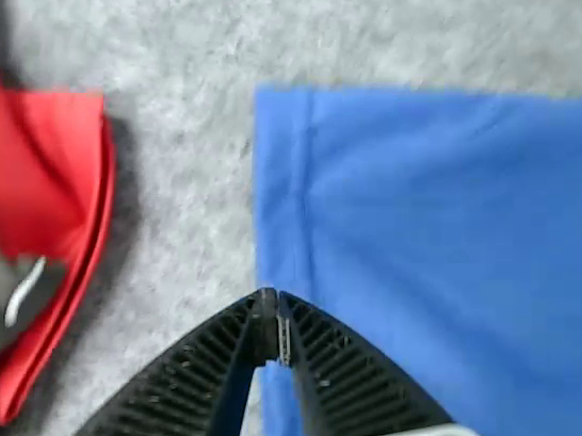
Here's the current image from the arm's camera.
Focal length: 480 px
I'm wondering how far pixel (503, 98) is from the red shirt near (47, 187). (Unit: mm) Looks like 151 mm.
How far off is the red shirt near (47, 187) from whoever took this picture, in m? Its depth is about 0.156 m.
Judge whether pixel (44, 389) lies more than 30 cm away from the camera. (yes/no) No.
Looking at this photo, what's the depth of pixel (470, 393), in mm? 173 mm from the camera.
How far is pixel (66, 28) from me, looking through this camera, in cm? Looks like 16.3 cm.
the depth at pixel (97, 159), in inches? The depth is 6.1 in.
